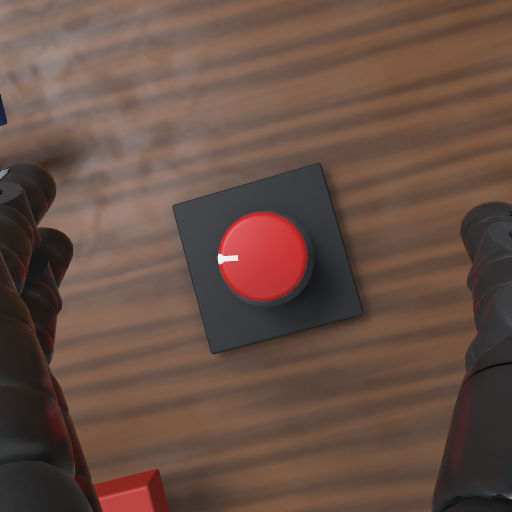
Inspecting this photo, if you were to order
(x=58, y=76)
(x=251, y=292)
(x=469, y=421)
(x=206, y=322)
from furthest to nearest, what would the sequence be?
(x=58, y=76) → (x=206, y=322) → (x=251, y=292) → (x=469, y=421)

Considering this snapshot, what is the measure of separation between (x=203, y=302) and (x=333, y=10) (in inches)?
9.16

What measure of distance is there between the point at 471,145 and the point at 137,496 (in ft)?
1.017

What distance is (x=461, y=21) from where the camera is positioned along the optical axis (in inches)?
10.81

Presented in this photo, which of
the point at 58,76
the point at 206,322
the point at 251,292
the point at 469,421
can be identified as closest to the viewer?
the point at 469,421

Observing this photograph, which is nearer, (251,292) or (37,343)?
(37,343)

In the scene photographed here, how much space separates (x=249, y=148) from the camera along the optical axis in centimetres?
28.2

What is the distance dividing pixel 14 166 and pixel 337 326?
8.66 inches

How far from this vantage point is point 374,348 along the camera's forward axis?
27.1 centimetres

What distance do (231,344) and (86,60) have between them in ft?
0.789

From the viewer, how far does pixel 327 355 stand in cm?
27.4

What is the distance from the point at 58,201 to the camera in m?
0.291

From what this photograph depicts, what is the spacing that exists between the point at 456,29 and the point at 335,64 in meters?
0.089

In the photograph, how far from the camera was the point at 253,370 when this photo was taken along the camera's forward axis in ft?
0.908

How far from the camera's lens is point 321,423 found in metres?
0.272

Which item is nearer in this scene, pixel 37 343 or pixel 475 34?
pixel 37 343

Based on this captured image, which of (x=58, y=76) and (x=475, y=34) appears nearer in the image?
(x=475, y=34)

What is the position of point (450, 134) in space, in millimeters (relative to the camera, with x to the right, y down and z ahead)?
(138, -86, 273)

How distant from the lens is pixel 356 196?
0.276 m

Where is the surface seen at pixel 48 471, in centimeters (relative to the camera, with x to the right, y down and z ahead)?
(-2.3, 2.4, 4.3)

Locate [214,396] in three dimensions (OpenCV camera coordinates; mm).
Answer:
(-30, 102, 278)

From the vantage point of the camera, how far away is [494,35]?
273 mm

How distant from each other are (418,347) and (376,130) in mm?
157
